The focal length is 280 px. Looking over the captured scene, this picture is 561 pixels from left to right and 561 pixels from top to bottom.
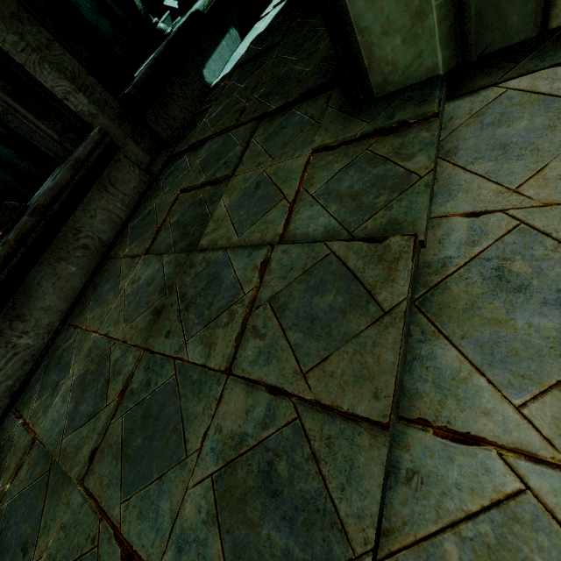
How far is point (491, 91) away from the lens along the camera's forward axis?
4.97 ft

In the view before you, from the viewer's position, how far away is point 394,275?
118 cm

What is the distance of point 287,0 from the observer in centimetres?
436

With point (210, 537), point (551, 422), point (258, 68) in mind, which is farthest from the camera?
point (258, 68)

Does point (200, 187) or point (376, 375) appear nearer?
point (376, 375)

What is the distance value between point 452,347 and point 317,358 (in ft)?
1.65

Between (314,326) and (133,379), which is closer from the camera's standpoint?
(314,326)

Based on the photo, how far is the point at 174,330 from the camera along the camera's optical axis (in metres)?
1.76

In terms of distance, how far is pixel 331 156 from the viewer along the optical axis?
188 centimetres

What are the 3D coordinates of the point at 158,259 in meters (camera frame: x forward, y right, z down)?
(2.43, -1.06, -0.18)

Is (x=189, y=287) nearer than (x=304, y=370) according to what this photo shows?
No

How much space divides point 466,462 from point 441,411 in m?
0.15

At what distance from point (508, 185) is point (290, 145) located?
1495mm

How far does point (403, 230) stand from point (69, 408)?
8.07ft

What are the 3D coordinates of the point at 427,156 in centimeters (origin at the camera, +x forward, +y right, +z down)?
(144, 75, -64)

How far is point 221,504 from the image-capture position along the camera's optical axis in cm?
111

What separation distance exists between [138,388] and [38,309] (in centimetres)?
172

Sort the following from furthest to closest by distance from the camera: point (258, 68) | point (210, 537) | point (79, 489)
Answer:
point (258, 68), point (79, 489), point (210, 537)

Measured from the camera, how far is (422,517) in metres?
0.83

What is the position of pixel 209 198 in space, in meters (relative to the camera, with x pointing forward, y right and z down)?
(2.55, -0.64, -0.75)

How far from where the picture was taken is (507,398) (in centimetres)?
88

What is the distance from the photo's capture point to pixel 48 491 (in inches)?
67.9

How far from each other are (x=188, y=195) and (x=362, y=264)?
218 cm
